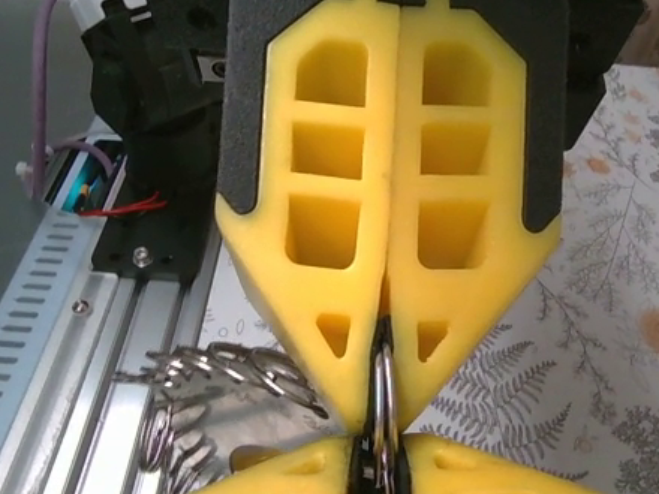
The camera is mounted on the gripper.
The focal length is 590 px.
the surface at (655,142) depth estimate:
53.7 cm
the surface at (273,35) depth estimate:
8.9 cm
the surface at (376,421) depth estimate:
8.2 cm
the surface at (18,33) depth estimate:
59.4 cm
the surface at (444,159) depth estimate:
9.2 cm
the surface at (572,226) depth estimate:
46.0 cm
